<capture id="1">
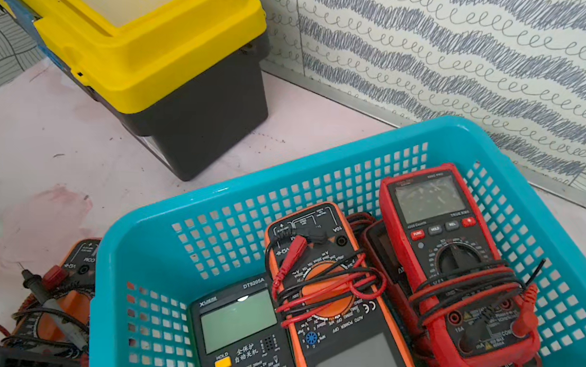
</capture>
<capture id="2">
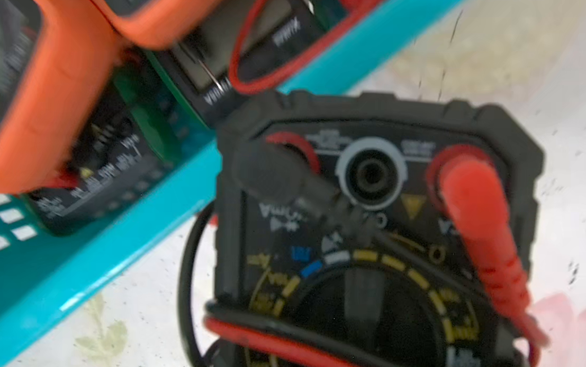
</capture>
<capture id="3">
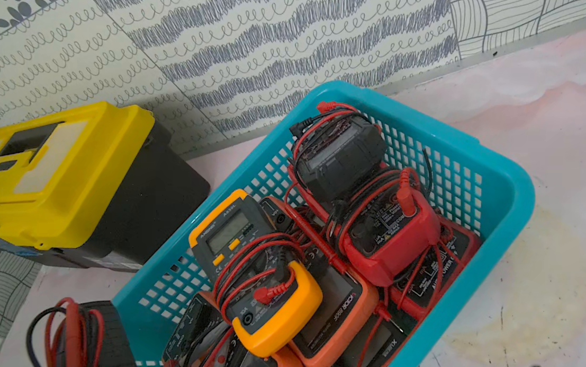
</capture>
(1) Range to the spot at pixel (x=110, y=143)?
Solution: 46.1 cm.
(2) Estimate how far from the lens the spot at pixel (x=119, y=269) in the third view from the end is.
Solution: 30.0 cm.
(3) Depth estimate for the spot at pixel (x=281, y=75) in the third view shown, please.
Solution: 54.7 cm.
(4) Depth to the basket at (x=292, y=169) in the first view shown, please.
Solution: 32.7 cm.
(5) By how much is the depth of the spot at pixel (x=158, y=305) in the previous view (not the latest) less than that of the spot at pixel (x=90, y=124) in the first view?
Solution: 29.5 cm.
